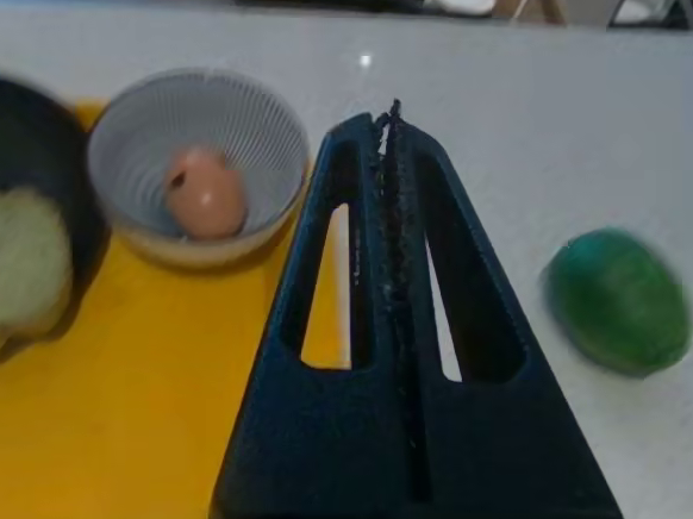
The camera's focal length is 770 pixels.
Q1. If someone behind the camera can't find the lime, should I say check to the right or left of the egg @ <203, 195>?
(1) left (2) right
A1. 2

Q2. Measuring in pixels up from the bottom edge of the photo, is the egg @ <203, 195> at a lesser height than the lime?
(1) no (2) yes
A2. 1

Q3. From the camera's view, which side of the lime faces away from the egg @ <203, 195>, left or right, so a sideways reach there won't hit the egg @ <203, 195>?
(1) right (2) left
A3. 1

